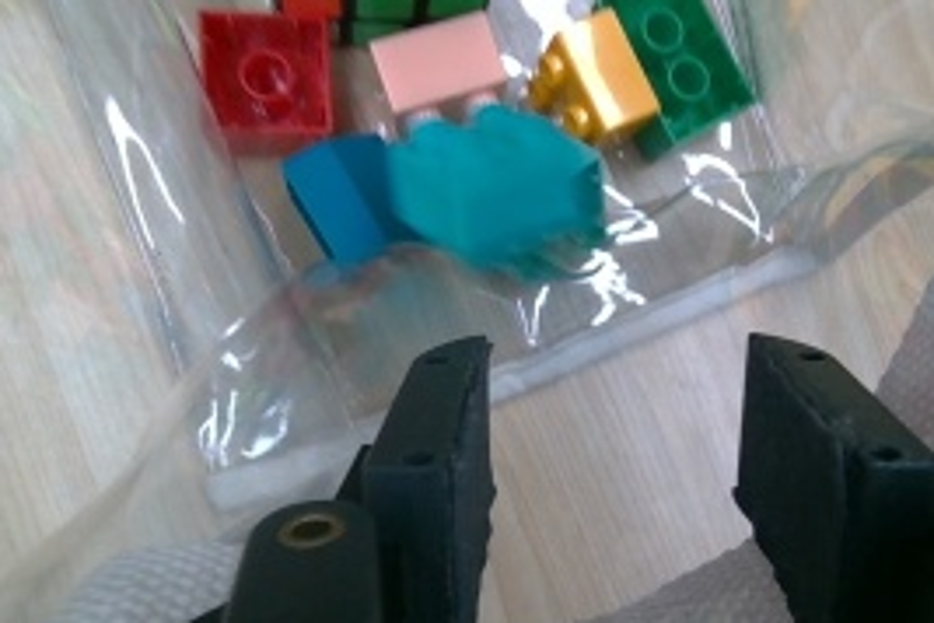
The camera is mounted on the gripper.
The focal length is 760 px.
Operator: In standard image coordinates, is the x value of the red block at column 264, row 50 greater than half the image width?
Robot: no
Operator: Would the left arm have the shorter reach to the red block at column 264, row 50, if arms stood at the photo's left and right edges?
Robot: yes
